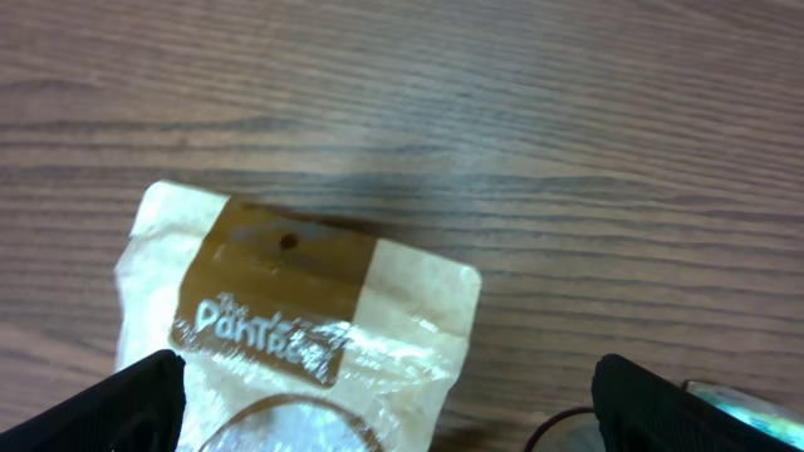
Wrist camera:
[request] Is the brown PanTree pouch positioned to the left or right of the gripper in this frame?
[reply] Easy: left.
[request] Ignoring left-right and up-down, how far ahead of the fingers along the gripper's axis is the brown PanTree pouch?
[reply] Approximately 5.6 cm.
